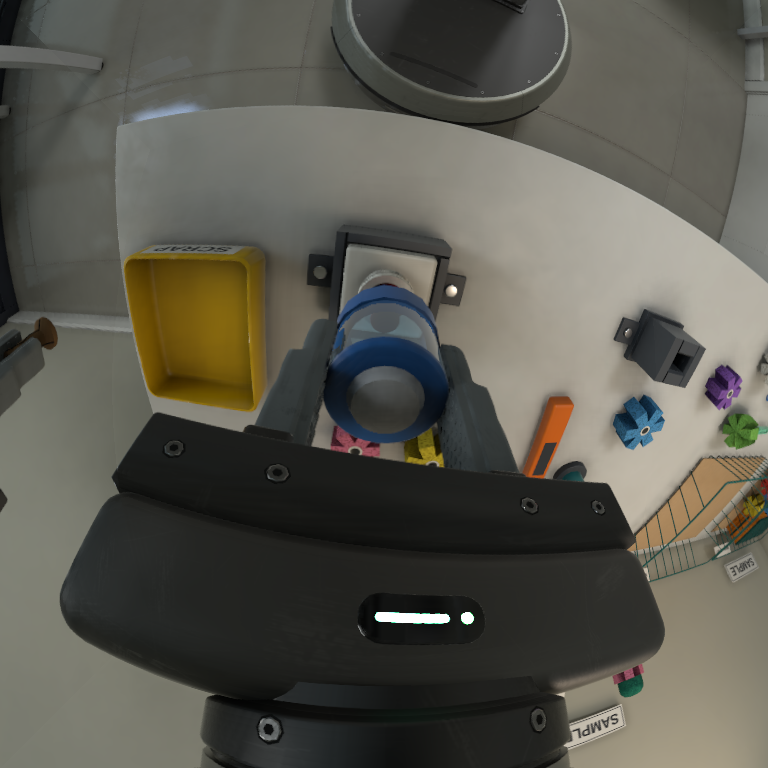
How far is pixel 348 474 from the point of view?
6.2cm

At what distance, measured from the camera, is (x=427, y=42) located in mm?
445

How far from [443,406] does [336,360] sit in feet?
0.138

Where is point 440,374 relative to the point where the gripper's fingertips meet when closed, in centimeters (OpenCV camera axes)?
(1.9, 1.1, -3.5)

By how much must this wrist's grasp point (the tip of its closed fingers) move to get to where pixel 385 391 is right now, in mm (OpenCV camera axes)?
(0, 17, -39)

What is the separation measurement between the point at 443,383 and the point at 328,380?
0.040 metres

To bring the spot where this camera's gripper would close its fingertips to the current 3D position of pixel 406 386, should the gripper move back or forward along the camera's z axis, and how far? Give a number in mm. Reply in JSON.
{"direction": "back", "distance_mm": 38}

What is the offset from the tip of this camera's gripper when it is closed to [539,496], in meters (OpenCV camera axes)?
(0.033, 0.039, -0.085)

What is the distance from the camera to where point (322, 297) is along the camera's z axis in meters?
0.254

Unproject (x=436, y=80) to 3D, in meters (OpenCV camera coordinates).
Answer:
(0.105, -0.604, 0.497)

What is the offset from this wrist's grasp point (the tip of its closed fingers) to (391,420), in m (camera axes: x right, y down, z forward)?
(0.002, 0.027, -0.034)

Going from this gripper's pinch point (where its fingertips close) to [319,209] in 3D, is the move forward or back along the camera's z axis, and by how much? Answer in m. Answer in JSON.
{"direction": "forward", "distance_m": 0.064}

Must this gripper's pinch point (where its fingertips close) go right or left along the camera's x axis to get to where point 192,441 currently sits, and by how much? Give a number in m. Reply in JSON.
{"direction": "left", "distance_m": 0.037}

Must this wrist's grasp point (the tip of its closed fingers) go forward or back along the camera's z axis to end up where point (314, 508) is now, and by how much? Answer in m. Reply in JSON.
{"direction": "back", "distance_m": 0.098}

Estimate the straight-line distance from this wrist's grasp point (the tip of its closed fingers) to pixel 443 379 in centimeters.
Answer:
4.1

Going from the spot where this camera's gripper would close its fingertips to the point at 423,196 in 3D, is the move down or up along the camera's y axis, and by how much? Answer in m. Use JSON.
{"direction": "up", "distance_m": 0.113}

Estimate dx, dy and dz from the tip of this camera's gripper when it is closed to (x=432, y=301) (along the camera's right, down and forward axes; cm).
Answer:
(3.1, -4.0, 6.9)

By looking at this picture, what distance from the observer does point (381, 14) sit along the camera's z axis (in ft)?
1.332

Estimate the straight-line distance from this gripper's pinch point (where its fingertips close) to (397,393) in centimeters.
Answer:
4.3

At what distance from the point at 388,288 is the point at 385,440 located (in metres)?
0.067
